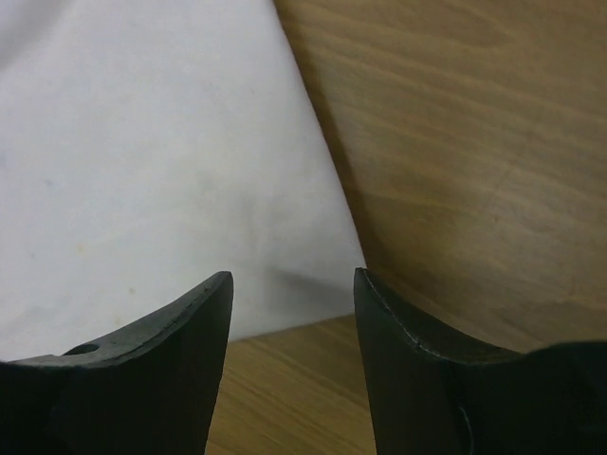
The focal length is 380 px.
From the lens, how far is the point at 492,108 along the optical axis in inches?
6.17

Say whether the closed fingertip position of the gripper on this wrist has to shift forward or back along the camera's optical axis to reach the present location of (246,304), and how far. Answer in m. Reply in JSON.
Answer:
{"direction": "forward", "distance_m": 0.043}

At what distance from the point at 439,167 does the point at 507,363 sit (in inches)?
5.39

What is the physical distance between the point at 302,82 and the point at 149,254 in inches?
4.89

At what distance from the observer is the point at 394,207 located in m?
0.174

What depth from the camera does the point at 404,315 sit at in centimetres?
9.5

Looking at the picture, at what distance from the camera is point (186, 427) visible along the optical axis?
9.2cm

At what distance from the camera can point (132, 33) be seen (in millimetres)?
190

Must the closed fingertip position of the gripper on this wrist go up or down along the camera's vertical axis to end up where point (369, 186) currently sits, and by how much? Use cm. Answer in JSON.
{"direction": "up", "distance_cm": 4.0}

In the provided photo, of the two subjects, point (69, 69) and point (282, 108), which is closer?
point (282, 108)

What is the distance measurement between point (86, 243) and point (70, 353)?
0.551 feet

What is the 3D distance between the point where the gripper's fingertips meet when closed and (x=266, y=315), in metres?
0.050

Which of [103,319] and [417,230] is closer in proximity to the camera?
[417,230]

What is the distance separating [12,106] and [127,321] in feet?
0.468

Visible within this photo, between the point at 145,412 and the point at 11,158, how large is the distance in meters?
0.226

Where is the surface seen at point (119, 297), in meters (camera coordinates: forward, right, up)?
(0.218, -0.109, -0.039)

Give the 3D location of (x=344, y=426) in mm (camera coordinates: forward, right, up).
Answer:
(196, 21, -103)

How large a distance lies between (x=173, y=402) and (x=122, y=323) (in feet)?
0.515

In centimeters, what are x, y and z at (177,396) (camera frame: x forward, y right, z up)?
(8.6, -3.0, -3.9)

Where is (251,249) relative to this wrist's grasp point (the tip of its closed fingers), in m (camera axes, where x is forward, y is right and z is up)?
(0.037, -0.021, 0.010)

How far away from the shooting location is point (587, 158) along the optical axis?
0.148m

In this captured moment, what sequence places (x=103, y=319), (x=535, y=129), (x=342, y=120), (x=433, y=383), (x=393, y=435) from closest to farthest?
(x=433, y=383), (x=393, y=435), (x=535, y=129), (x=342, y=120), (x=103, y=319)

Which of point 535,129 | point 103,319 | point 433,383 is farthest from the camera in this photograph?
point 103,319

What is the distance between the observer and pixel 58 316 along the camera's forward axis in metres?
0.232

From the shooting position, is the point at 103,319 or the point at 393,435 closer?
the point at 393,435

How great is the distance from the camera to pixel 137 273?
0.213 m

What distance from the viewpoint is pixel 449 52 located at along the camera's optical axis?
15.9 centimetres
